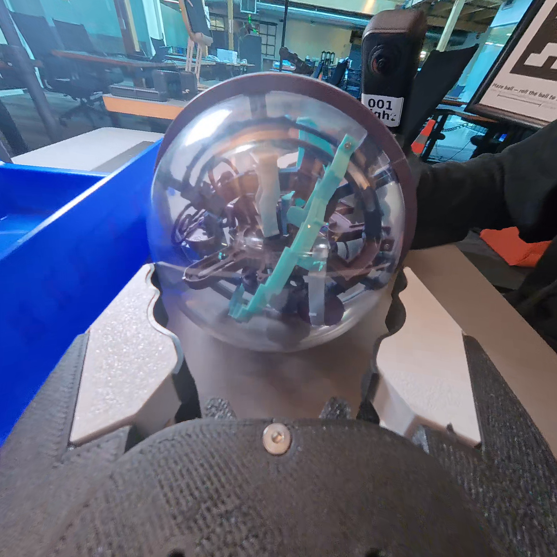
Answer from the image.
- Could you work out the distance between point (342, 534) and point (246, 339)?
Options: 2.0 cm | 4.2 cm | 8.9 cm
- 8.9 cm
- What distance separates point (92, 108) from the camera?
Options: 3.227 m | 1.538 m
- 3.227 m
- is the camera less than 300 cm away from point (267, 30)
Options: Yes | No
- No
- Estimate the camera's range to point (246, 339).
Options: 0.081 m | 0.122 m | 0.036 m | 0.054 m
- 0.122 m
